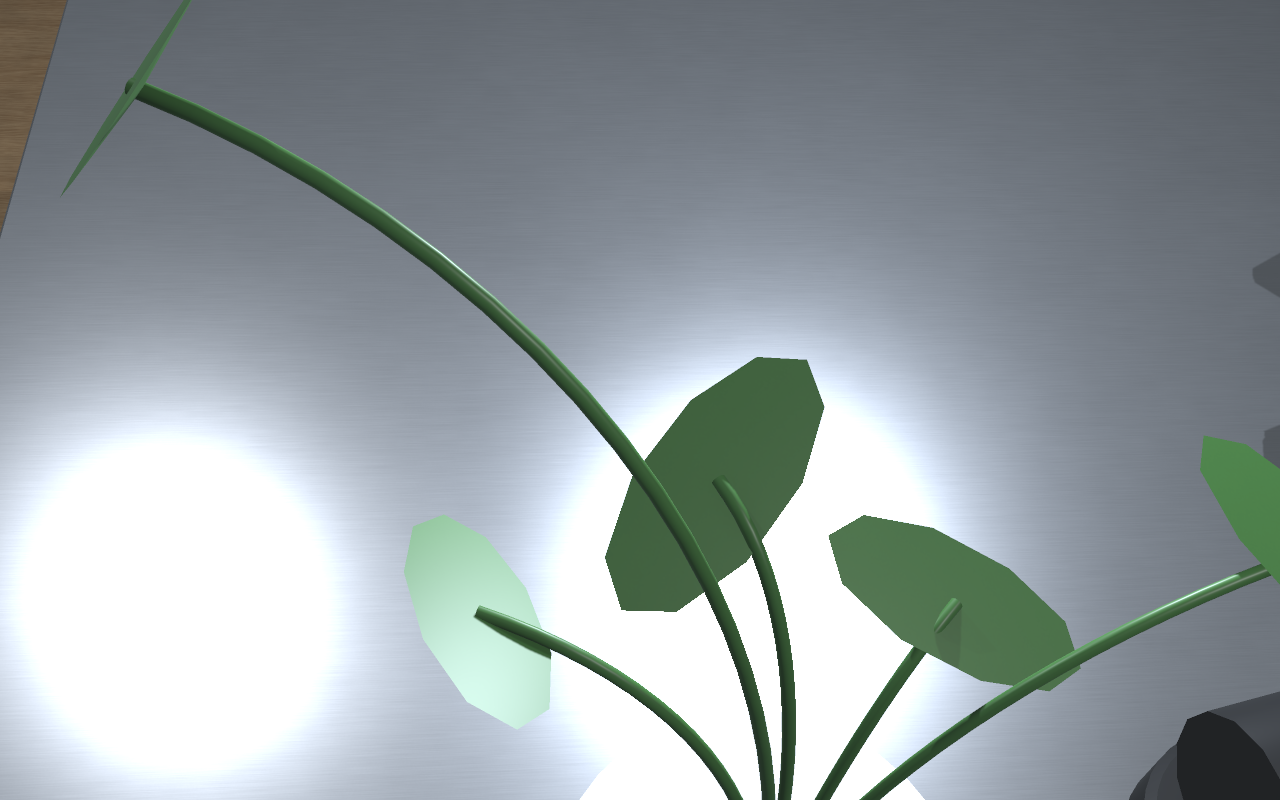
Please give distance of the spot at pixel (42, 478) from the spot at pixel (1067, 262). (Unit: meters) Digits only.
0.599

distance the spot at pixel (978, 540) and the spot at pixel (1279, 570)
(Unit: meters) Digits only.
0.347

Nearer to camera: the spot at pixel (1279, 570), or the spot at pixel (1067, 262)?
spot at pixel (1279, 570)

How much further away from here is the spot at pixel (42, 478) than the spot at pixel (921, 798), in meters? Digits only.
0.211

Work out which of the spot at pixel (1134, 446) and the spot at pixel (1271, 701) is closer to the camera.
spot at pixel (1271, 701)

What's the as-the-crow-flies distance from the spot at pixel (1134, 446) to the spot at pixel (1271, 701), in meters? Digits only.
0.239

